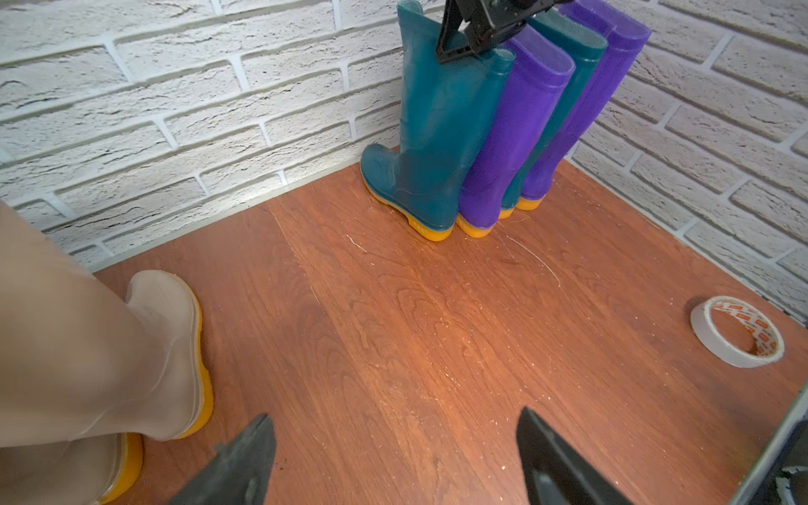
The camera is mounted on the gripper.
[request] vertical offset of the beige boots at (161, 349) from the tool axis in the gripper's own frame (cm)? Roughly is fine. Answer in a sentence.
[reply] The TCP, moving up or down in the end effector's frame to center on the beige boots at (161, 349), needs to go 14cm down.
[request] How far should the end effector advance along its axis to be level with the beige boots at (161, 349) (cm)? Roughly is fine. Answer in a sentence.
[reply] Only counting the approach direction, the beige boots at (161, 349) is forward of the fingertip plane by 18cm.
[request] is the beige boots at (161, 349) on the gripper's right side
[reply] No.
